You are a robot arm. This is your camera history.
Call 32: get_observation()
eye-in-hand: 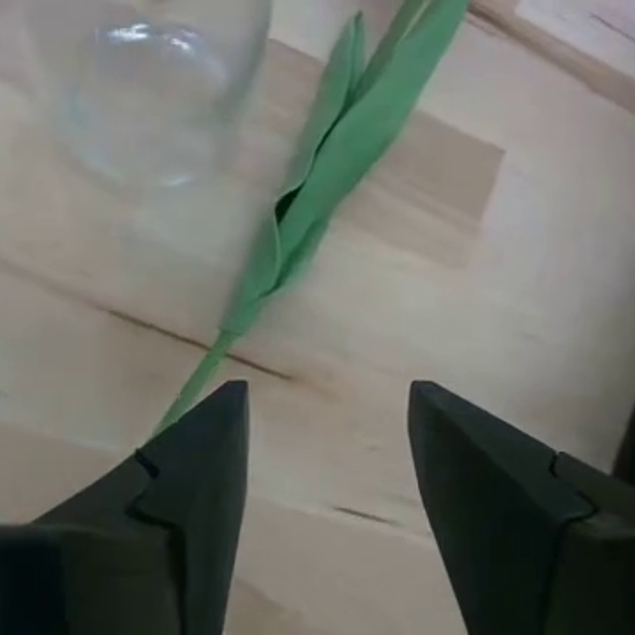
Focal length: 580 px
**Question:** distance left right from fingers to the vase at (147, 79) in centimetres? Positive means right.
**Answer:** -5.1

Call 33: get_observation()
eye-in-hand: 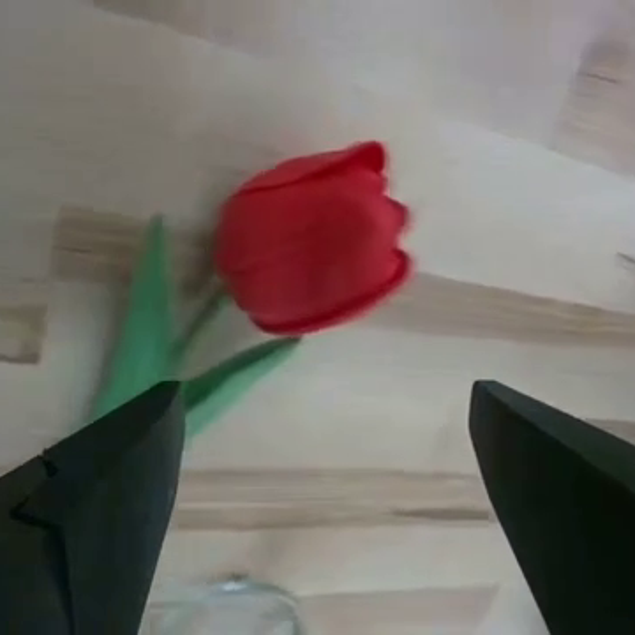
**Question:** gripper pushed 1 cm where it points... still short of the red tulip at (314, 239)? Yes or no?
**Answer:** yes

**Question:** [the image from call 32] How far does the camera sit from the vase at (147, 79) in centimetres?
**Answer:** 16.5

